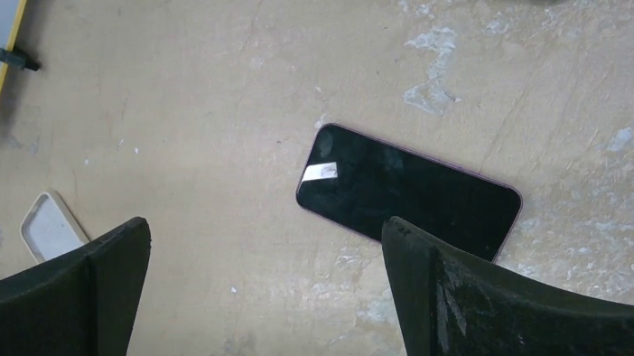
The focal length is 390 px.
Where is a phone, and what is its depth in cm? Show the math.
Location: (370, 182)
Edges: (306, 165), (506, 235)
Apparent size = sqrt((506 - 306)^2 + (235 - 165)^2) = 212 px
Real size: about 14.5 cm
Distance = focal length * real size / apparent size = 390 * 14.5 / 212 = 26.7 cm
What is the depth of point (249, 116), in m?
0.332
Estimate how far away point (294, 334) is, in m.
0.332
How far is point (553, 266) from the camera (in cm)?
25.1
